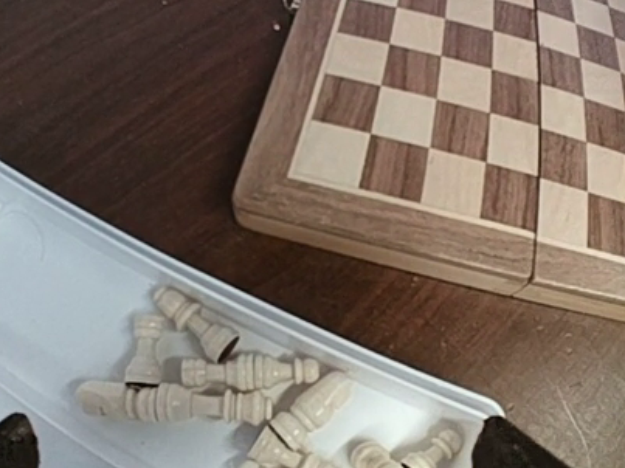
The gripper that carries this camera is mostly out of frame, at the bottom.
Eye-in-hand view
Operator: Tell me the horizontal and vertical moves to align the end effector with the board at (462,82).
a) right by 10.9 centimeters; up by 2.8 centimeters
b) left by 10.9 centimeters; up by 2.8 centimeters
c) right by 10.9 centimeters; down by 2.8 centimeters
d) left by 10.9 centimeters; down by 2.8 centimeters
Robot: a)
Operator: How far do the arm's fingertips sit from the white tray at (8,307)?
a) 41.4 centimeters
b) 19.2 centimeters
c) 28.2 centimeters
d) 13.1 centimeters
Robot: b)
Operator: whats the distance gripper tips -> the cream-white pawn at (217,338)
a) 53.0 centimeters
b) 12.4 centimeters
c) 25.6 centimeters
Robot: b)
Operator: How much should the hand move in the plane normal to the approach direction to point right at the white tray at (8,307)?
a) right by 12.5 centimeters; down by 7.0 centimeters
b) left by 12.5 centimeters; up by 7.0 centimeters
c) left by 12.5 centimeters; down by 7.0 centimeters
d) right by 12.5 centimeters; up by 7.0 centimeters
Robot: c)
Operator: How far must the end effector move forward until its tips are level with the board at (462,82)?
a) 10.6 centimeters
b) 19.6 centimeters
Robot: b)
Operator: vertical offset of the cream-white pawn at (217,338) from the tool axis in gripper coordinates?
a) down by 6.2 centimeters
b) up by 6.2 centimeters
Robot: a)
